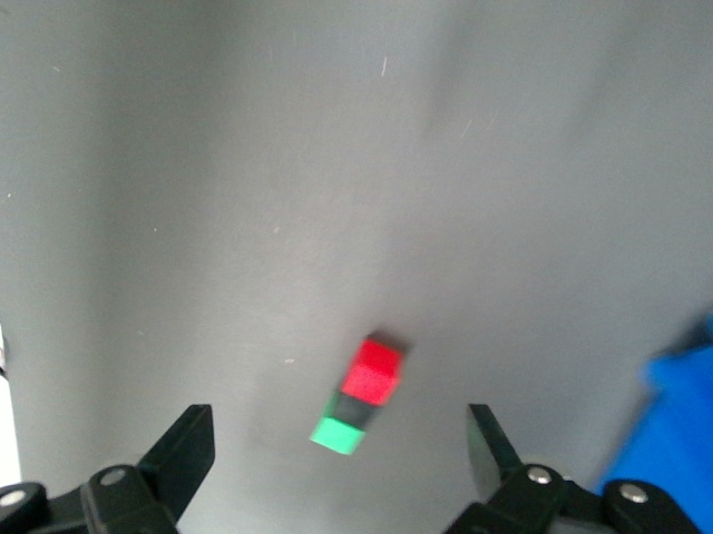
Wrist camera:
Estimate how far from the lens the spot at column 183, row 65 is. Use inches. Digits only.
12.2

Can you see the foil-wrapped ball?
no

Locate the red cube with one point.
column 374, row 369

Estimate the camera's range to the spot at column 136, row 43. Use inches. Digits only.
12.1

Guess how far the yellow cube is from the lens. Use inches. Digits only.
can't see any yellow cube

